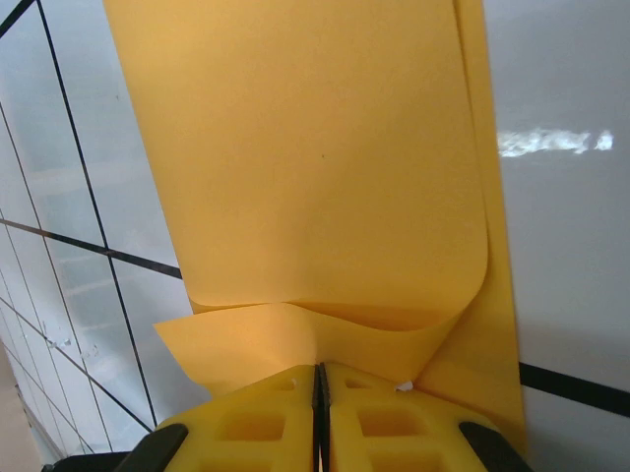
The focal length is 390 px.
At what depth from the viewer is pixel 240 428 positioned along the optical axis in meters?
0.070

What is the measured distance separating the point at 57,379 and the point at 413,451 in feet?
1.269

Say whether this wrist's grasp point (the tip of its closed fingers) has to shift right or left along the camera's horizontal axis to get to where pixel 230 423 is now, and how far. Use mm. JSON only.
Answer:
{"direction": "left", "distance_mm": 17}

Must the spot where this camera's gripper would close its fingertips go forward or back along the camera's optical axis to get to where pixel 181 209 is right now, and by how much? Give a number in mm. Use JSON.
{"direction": "forward", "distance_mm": 23}

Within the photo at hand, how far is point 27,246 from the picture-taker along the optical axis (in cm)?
27.0

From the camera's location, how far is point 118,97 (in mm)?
122

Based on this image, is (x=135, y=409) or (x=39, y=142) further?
(x=135, y=409)

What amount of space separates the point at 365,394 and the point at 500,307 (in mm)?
29

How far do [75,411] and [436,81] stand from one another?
0.391 meters

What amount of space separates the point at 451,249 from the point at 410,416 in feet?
0.099

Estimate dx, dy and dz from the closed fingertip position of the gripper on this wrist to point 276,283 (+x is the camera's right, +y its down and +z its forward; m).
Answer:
(-0.012, -0.024, 0.005)

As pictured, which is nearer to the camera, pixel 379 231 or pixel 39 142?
pixel 379 231

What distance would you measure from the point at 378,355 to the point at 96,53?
0.411ft

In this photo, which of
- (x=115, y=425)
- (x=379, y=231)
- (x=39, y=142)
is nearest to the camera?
(x=379, y=231)

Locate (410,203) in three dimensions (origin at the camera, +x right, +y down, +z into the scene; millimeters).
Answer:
(16, -6, 66)

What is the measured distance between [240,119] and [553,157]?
2.52 inches

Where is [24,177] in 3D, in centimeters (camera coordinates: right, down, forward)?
(-16.9, -3.7, 22.4)

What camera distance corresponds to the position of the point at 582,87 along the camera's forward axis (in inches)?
1.83

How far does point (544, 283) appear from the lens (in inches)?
2.19

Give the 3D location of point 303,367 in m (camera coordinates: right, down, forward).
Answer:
(-0.002, 0.028, 0.085)

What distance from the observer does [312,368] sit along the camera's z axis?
0.085 metres

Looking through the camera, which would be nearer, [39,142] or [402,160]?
[402,160]

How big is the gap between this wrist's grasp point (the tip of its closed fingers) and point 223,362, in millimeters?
44

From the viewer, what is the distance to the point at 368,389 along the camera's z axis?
7.4 cm

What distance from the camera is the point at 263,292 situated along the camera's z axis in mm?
102

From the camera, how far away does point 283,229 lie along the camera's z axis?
9.0 centimetres

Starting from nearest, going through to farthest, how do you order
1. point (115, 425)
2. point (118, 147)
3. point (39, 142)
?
point (118, 147) < point (39, 142) < point (115, 425)
